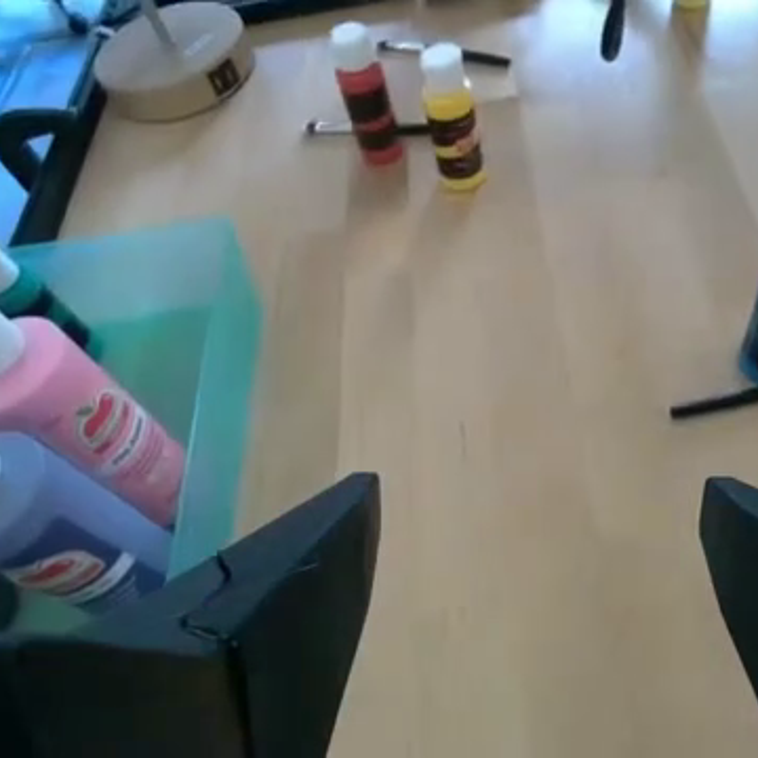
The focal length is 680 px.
Query: How far ahead of your fingertips is the pale pink bottle at (28, 382), counting only the way the gripper faces?
(A) 6.7 centimeters
(B) 16.4 centimeters
(C) 10.5 centimeters
Result: B
Query: Sideways move to line up with the purple bottle at (13, 514), please.
(A) left: 17.8 centimeters
(B) right: 17.8 centimeters
Result: A
Query: How far should the end effector advance along its axis to be level with the purple bottle at (13, 514)?
(A) 6.3 centimeters
(B) 11.7 centimeters
Result: B
Query: Do I correct left or right to get aligned with the pale pink bottle at (28, 382)?
(A) right
(B) left
Result: B
